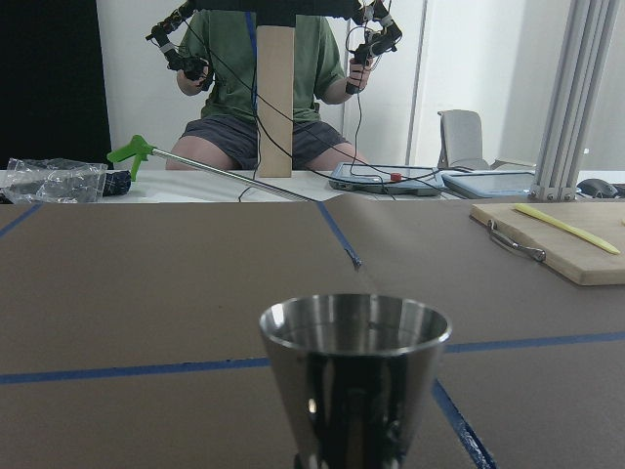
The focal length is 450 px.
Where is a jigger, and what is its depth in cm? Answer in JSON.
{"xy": [354, 375], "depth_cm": 15.2}
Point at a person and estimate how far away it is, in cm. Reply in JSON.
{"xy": [230, 86], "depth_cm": 158.9}
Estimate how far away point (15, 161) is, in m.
0.904
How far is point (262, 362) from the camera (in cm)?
32.1
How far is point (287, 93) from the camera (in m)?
1.226
